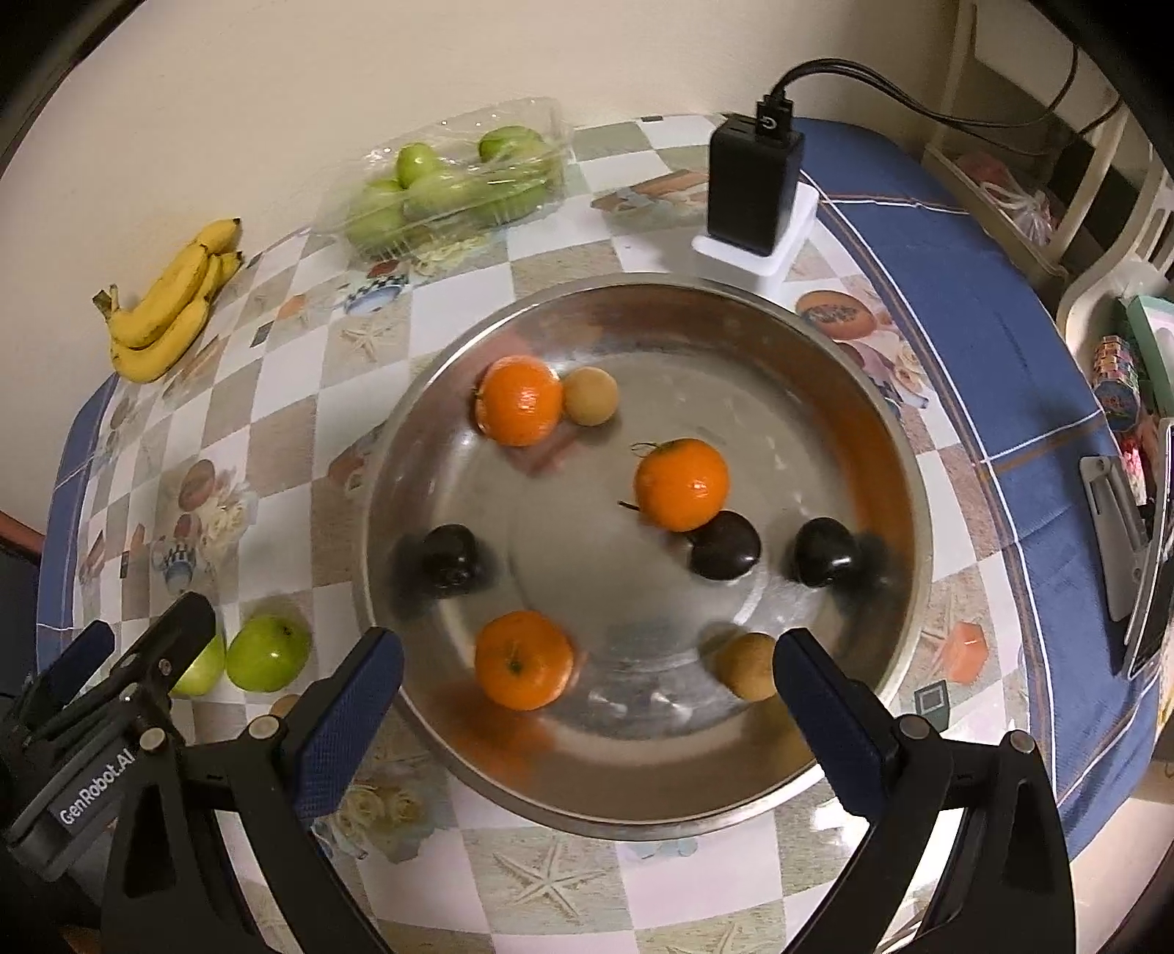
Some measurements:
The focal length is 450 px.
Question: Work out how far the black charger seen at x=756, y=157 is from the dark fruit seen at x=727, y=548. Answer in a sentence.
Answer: In the real scene, the black charger seen at x=756, y=157 and the dark fruit seen at x=727, y=548 are separated by 16.9 centimetres, point to point.

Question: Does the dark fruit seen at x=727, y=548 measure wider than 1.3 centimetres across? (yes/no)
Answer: yes

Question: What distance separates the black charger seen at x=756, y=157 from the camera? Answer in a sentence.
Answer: From the lens, the black charger seen at x=756, y=157 is about 14.1 centimetres away.

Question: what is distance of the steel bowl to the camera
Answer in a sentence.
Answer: Along the camera's viewing axis, the steel bowl is 15.7 centimetres out.

